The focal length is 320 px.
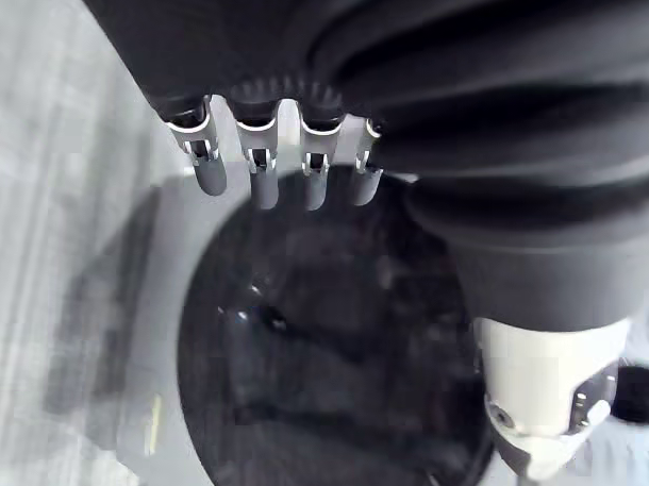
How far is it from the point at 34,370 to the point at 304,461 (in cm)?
45.2

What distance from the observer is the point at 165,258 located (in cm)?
53.3

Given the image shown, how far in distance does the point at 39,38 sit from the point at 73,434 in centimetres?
63.2

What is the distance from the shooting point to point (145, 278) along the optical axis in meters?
0.56

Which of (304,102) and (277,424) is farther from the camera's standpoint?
(277,424)

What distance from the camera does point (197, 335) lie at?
0.43 metres

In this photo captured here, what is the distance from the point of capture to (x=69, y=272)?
529 mm

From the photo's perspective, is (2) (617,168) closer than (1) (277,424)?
Yes

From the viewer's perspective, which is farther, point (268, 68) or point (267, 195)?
point (267, 195)

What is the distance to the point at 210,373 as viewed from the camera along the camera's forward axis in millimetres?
412

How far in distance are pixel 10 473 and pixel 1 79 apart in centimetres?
57.2

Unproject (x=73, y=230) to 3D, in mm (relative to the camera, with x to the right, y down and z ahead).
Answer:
(-411, -21, 535)

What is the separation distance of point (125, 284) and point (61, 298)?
0.09 meters

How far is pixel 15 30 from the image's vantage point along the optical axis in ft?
1.57

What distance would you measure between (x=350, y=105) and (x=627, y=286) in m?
0.07

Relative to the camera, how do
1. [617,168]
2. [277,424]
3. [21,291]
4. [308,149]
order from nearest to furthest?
[617,168] → [308,149] → [277,424] → [21,291]

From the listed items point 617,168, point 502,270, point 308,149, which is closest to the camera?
point 617,168

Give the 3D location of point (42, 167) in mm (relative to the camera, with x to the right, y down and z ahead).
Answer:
(-435, -116, 502)

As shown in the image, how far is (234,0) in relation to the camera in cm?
6.3

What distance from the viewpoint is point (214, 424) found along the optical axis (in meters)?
0.39

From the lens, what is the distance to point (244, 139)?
0.453 feet

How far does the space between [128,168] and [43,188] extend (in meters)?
0.14

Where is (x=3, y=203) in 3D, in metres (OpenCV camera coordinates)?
(-0.459, -0.056, 0.465)
